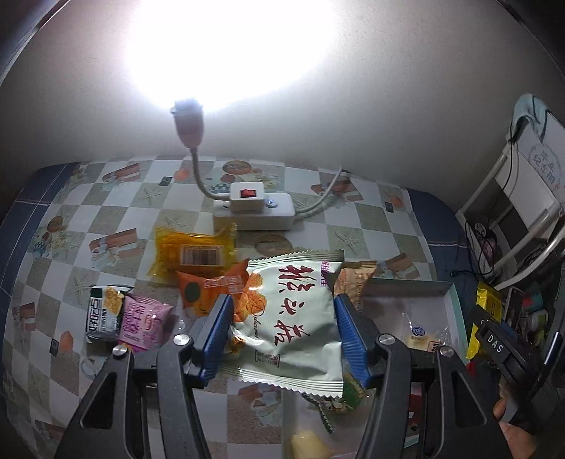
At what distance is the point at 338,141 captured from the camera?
0.37 m

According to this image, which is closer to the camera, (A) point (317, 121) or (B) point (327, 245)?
(B) point (327, 245)

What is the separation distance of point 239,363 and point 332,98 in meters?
0.39

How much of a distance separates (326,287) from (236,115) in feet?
1.12

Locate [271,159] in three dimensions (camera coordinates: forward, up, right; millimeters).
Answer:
(399, 161, -20)

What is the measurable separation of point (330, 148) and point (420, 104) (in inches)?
8.42

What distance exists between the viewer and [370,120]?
1.089ft

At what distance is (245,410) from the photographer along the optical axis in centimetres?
17.4

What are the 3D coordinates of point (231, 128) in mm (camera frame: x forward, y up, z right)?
(346, 206, -90)

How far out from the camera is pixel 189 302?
19.4cm

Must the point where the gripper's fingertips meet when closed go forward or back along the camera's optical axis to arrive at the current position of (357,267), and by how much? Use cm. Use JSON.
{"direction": "forward", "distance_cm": 10.3}

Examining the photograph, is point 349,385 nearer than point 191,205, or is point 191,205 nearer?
point 349,385

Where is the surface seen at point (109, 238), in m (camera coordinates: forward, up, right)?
(0.253, 0.006, -0.260)

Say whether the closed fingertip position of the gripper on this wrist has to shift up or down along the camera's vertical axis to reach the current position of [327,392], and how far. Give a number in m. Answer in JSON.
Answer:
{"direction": "down", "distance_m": 0.032}

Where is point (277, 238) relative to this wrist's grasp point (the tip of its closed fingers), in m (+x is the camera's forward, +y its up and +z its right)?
(0.176, 0.041, -0.006)

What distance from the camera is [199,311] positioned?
190 millimetres

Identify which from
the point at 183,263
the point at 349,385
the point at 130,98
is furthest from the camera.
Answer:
the point at 130,98

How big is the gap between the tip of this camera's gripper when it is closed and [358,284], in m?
0.12

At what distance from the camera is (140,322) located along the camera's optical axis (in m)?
0.17

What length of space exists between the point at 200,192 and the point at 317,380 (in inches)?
12.80

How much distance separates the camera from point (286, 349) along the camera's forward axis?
92mm

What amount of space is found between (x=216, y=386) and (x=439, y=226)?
0.52 metres

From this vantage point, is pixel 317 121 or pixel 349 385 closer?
pixel 349 385

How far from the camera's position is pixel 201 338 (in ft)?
0.24

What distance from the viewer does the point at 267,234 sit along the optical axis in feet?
1.01

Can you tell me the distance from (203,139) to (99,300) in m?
0.32

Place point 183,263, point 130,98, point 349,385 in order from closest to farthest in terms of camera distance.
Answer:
point 349,385 → point 183,263 → point 130,98
